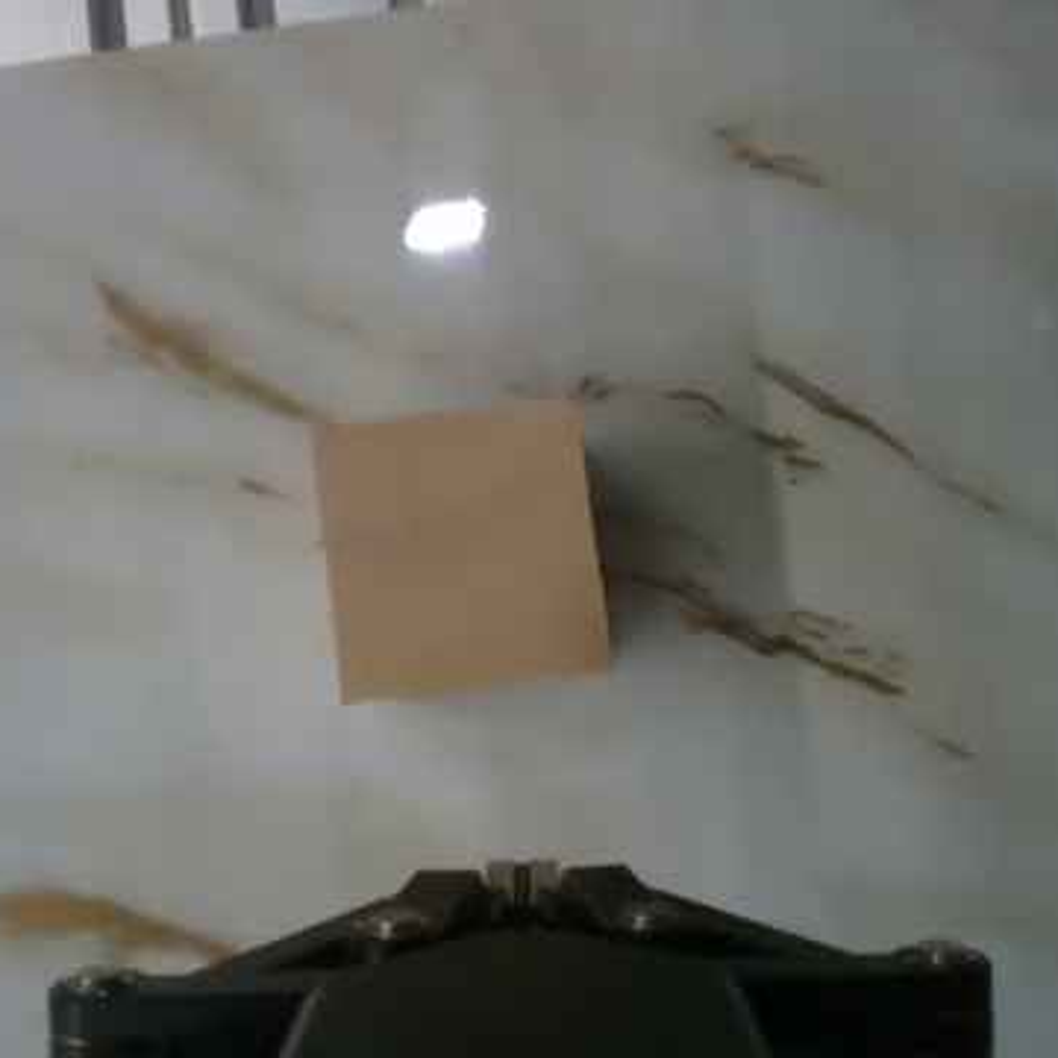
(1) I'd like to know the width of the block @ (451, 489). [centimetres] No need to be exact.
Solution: 5 centimeters.
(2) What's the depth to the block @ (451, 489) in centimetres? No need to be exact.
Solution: 28 centimeters.
